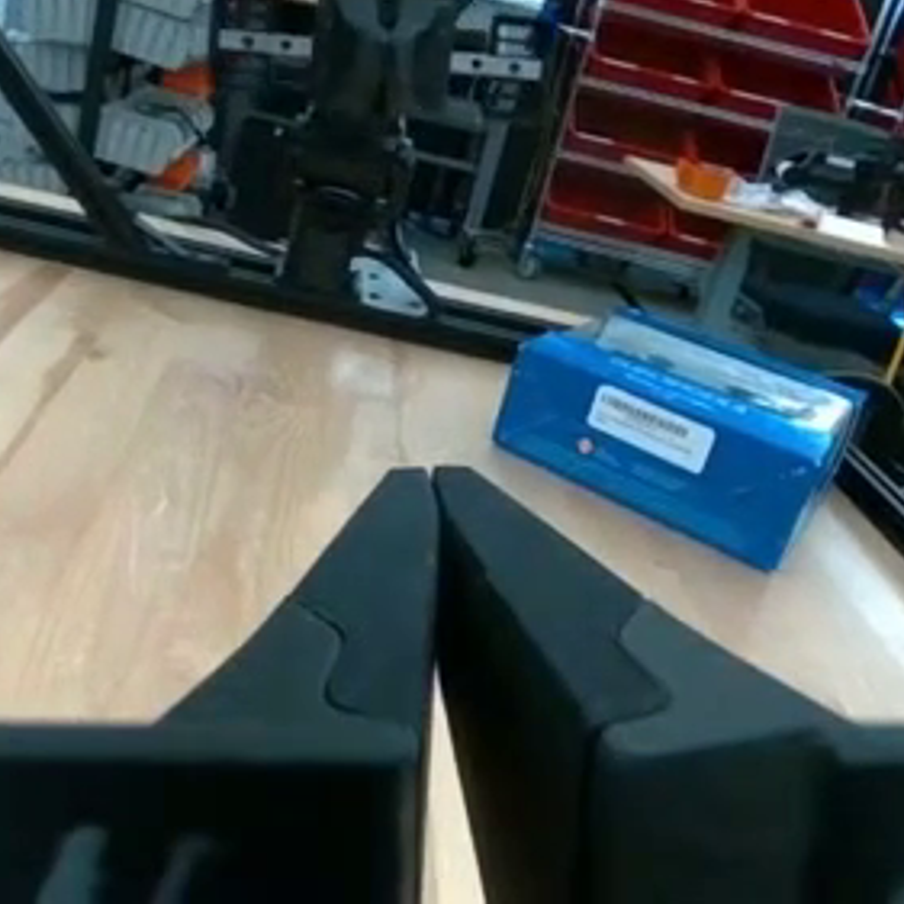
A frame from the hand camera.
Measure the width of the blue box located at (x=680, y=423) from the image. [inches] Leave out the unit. 6.5
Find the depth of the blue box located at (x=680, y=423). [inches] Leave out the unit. 21.3
